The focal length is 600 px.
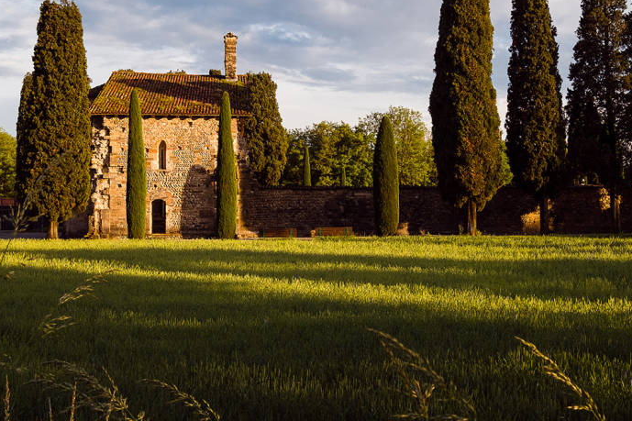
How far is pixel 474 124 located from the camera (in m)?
25.6

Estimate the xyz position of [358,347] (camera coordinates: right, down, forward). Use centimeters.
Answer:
(37, 116, 518)

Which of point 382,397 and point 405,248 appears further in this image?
point 405,248

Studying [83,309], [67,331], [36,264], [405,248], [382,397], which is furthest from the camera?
[405,248]

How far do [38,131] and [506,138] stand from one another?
69.1 feet

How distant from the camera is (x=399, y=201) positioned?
1158 inches

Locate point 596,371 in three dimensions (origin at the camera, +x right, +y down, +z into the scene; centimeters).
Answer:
(198, 113, 413)

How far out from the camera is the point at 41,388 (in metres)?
4.33

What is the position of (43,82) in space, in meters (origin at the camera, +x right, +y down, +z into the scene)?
(-11.57, -5.52, 26.65)

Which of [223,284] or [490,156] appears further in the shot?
[490,156]

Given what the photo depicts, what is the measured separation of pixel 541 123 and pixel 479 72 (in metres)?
3.94

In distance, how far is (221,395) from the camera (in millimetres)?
3881

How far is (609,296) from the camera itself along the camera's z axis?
25.5ft

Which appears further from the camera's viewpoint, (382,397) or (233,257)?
(233,257)

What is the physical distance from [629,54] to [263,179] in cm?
2088

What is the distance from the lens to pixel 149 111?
30894mm

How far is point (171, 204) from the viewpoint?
31.0 m

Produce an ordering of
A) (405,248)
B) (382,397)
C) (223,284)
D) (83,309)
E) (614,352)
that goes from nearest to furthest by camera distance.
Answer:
(382,397)
(614,352)
(83,309)
(223,284)
(405,248)

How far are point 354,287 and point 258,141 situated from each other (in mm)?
26100

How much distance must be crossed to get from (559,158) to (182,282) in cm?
2195

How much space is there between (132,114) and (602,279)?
78.3 feet

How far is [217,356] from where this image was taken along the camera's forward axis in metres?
4.94

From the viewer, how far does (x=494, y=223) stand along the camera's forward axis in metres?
29.5
